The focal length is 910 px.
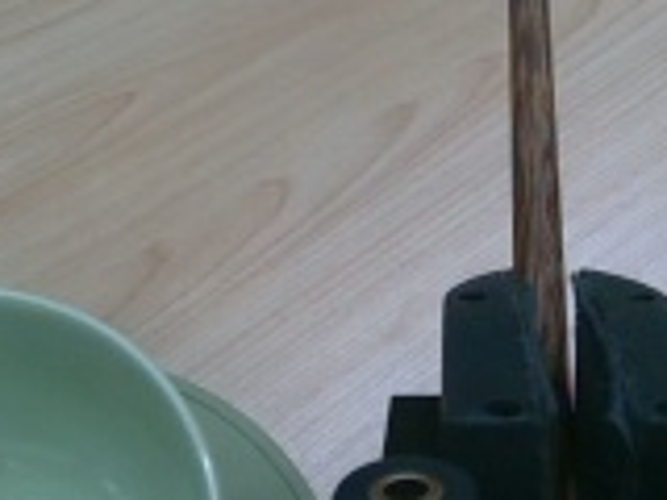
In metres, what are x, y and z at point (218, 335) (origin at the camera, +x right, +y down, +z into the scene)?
(-0.030, 0.024, 0.251)

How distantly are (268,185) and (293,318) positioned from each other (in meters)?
0.049

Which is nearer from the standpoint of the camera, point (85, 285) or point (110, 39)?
point (85, 285)

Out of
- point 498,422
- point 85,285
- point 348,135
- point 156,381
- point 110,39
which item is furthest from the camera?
point 110,39

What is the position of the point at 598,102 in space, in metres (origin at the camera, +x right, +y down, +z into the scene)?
(0.087, -0.048, 0.288)

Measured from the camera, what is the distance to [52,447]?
203mm

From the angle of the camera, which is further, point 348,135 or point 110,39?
point 110,39

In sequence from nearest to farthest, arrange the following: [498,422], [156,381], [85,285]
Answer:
[498,422] → [156,381] → [85,285]

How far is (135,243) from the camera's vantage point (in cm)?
27.2

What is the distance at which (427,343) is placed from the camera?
0.243 m

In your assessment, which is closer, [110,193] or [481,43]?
[110,193]

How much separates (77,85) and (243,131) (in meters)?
0.061

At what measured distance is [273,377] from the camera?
242 mm

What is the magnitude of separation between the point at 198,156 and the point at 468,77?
0.300ft

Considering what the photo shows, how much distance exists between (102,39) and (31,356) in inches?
6.60

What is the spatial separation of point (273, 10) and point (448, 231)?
0.374 feet

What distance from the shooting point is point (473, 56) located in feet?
0.998

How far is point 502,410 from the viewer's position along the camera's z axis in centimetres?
7.7

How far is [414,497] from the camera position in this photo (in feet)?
0.229

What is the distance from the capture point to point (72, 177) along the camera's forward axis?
0.290m

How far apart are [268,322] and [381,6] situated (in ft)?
0.433

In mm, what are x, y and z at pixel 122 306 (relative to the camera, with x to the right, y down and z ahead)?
(-57, 16, 260)

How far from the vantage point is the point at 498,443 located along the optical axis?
75 millimetres
